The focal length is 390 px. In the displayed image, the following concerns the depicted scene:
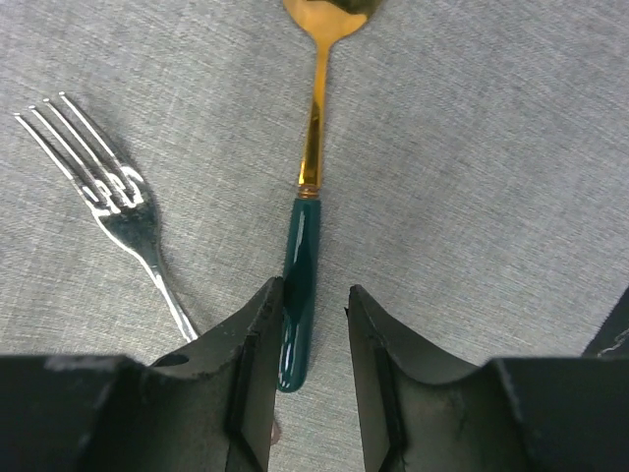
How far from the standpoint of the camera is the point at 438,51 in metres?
0.142

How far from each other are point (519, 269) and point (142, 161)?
16.4cm

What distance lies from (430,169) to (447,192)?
0.012m

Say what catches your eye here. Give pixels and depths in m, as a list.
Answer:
- teal handle [307,210]: 0.149 m
- fork [116,181]: 0.142 m

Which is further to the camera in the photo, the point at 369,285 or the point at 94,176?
the point at 369,285

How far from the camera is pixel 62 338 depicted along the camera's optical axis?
15.7 cm

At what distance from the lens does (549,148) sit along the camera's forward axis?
15.8 centimetres

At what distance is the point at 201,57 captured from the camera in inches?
5.25

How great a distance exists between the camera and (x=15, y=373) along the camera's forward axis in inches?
1.31

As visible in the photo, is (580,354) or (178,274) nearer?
(178,274)

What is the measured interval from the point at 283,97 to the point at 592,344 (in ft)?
0.614

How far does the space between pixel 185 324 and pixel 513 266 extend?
5.72 inches

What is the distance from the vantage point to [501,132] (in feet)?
0.503

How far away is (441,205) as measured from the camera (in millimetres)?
159

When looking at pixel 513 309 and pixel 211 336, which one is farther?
pixel 513 309

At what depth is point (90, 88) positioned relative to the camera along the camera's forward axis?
0.132m

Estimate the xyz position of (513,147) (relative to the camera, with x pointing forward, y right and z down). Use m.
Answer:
(0.156, 0.079, -0.038)

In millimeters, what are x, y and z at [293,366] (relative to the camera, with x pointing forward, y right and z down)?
(163, -11, 54)
